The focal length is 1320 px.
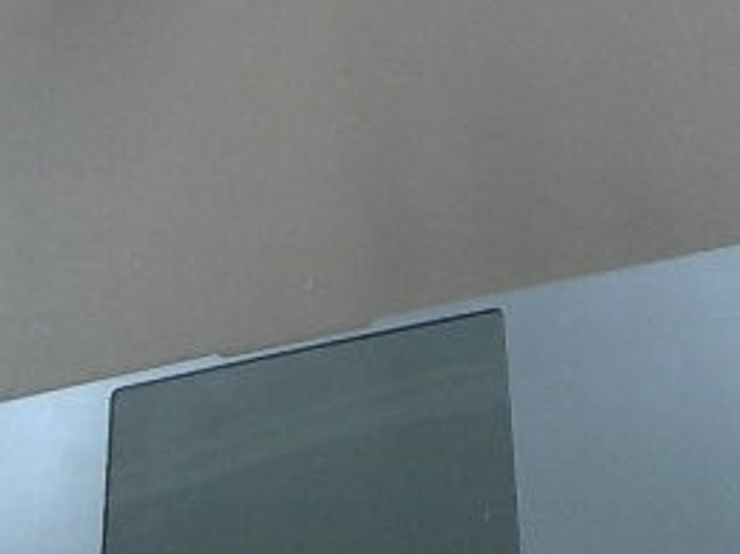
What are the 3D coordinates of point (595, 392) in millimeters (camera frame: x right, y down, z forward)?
(61, 31, 353)

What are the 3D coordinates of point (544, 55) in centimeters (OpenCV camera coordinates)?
(5.4, -6.9, 40.6)

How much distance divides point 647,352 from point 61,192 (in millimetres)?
236

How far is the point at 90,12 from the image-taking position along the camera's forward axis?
51.1cm

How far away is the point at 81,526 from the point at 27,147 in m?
0.15

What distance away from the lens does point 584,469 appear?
34.7 cm

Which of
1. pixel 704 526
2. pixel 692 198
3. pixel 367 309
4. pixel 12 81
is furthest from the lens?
pixel 12 81

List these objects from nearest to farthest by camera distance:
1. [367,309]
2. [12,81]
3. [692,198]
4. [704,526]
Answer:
[704,526] → [692,198] → [367,309] → [12,81]

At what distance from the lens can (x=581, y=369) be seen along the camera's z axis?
35.7cm

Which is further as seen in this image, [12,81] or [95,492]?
[12,81]

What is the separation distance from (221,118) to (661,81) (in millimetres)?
158

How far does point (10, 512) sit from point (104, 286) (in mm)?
80

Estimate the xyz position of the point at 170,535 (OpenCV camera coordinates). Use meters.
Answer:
(-0.060, 0.077, 0.404)

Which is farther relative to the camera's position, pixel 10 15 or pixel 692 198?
pixel 10 15

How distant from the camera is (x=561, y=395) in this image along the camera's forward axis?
1.171 feet

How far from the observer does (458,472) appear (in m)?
0.36

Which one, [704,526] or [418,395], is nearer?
[704,526]

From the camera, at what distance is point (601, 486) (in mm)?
344

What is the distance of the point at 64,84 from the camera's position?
19.85 inches

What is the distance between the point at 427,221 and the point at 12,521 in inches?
6.50

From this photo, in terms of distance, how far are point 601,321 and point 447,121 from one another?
0.09 meters

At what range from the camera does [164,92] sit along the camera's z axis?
1.568 feet

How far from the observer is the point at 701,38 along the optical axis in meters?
0.38
